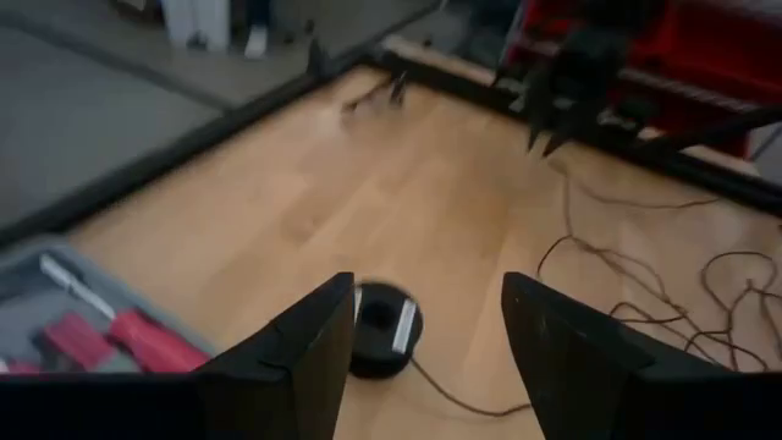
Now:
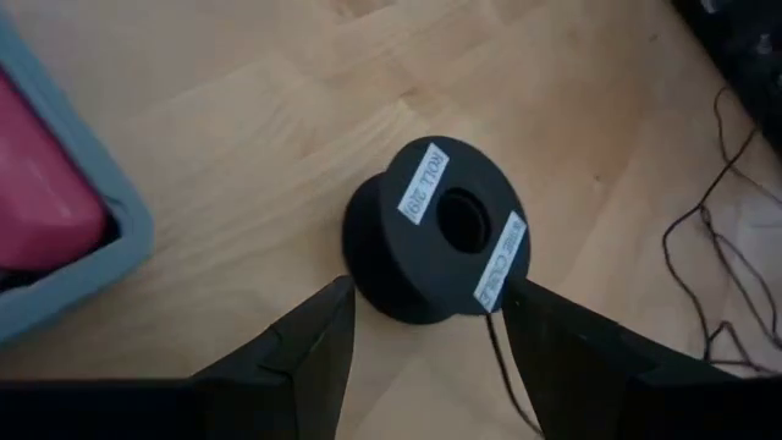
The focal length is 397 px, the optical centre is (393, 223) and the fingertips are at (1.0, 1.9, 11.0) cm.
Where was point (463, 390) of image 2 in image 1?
[424, 407]
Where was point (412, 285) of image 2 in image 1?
[359, 353]
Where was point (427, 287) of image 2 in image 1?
[371, 351]
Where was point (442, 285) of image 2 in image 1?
[377, 347]
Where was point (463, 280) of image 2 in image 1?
[385, 343]
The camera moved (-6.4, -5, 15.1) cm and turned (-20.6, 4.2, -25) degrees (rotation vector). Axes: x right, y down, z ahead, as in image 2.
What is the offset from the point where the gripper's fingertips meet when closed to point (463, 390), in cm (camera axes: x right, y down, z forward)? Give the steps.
Match in image 1: (424, 407)
Lens distortion: small
Corrected for the turn = (424, 407) rotated by (20.6, -4.2, 25) degrees = (350, 247)
Shift in y = 247 − 390 = -143 px
Pixels from centre = 247 − 223 = 24 px
Depth = (focal length × move down − pixels from centre × move ahead) ÷ shift = (397 × (-5) − 24 × 15.1) ÷ (-143) = (-1985 − 362.4) ÷ (-143) = -2347.4 ÷ (-143) = 16.4 cm
Right of the camera = (x − centre x) × depth ÷ focal length = (463 − 393) × 16.4 ÷ 397 = 2.9 cm
Down from the camera = (y − centre y) × depth ÷ focal length = (390 − 223) × 16.4 ÷ 397 = 6.9 cm
Offset = (right, down, depth) − fingertips = (2.9, 6.9, 16.4) − (1.0, 1.9, 11.0) = (1.9, 5.0, 5.4) cm
If I closed now, would that point be between the fingertips? no
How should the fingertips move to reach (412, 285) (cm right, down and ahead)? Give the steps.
Match in image 1: (359, 353)
Lens distortion: small
Corrected for the turn = (359, 353) rotated by (20.6, -4.2, 25) degrees = (312, 179)
Shift in y = 179 − 285 = -106 px
Pixels from centre = 179 − 223 = -44 px
Depth = (focal length × move down − pixels from centre × move ahead) ÷ shift = (397 × (-5) − (-44) × 15.1) ÷ (-106) = (-1985 − (-664.4)) ÷ (-106) = -1320.6 ÷ (-106) = 12.5 cm
Right of the camera = (x − centre x) × depth ÷ focal length = (412 − 393) × 12.5 ÷ 397 = 0.6 cm
Down from the camera = (y − centre y) × depth ÷ focal length = (285 − 223) × 12.5 ÷ 397 = 2.0 cm
Offset = (right, down, depth) − fingertips = (0.6, 2.0, 12.5) − (1.0, 1.9, 11.0) = (-0.4, 0.1, 1.5) cm
If I closed now, would that point be between the fingertips? maybe
